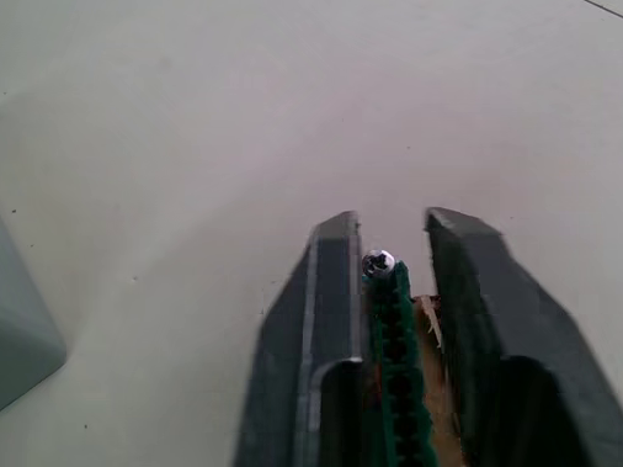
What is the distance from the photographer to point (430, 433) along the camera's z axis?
0.081 metres

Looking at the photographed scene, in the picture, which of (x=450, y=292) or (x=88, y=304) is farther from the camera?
(x=88, y=304)

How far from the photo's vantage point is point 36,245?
14.0 cm

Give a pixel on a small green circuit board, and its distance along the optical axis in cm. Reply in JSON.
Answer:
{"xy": [389, 364], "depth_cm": 8.6}

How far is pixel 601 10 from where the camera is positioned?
0.163 metres

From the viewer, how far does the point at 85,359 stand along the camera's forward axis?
0.120 meters

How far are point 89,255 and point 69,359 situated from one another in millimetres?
28

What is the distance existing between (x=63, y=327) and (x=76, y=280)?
0.51 inches

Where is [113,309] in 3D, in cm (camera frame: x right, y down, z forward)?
(-5.0, 1.9, 12.6)

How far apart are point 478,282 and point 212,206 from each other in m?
0.087

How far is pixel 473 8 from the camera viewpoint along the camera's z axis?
169 millimetres

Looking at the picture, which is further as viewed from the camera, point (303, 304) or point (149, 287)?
point (149, 287)

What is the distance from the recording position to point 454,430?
8.4 cm

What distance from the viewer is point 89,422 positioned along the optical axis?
112mm

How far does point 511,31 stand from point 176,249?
0.436 feet

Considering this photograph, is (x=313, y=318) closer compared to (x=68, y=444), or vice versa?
(x=313, y=318)

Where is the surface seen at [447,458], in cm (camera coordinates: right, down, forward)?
(2.4, 3.9, 8.5)

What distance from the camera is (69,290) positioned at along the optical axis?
0.131 meters
